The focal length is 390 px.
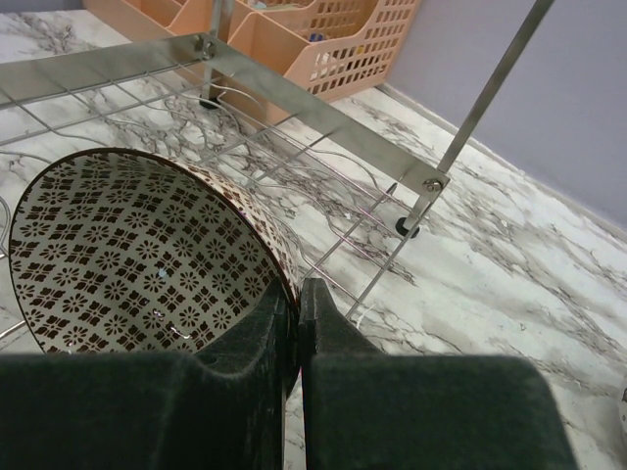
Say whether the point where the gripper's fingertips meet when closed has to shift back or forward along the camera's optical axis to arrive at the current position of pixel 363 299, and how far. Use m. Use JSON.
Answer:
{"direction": "forward", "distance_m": 0.157}

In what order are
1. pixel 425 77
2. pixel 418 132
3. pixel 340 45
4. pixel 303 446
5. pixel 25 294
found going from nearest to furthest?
pixel 25 294 → pixel 303 446 → pixel 340 45 → pixel 418 132 → pixel 425 77

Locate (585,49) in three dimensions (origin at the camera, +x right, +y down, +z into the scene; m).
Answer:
(0.344, -0.239, 0.486)

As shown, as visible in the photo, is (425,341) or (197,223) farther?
(425,341)

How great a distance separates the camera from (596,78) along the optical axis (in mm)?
493

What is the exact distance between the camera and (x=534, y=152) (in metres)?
0.568

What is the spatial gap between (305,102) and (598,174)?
1.456ft

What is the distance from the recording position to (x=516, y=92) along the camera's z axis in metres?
0.548

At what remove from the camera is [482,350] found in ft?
1.007

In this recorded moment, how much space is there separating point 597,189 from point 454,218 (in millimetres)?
279

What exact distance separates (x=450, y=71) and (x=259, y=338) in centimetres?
60.8

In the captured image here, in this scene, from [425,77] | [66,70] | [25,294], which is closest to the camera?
[25,294]

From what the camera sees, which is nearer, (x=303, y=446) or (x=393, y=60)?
(x=303, y=446)

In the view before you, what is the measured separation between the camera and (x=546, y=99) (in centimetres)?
53.2

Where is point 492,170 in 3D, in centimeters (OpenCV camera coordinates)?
(24.9, -9.3, 53.9)

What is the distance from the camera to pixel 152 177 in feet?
0.469

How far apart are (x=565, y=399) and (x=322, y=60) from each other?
41.5 cm

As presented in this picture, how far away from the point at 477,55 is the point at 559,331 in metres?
0.406

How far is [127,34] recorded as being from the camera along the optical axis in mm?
483

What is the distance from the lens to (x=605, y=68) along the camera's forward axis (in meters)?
0.482

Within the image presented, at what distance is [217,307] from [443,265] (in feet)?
0.840

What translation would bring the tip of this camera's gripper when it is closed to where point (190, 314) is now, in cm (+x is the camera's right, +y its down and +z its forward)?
(-4.8, 1.6, 2.1)

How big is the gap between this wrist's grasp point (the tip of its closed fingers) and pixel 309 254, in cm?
17.5

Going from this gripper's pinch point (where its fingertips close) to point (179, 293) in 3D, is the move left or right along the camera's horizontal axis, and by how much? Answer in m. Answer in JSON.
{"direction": "left", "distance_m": 0.053}

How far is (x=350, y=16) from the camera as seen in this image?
1.933ft

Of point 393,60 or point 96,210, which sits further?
point 393,60

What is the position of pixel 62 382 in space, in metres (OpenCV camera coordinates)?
(-0.022, 0.013, 0.033)
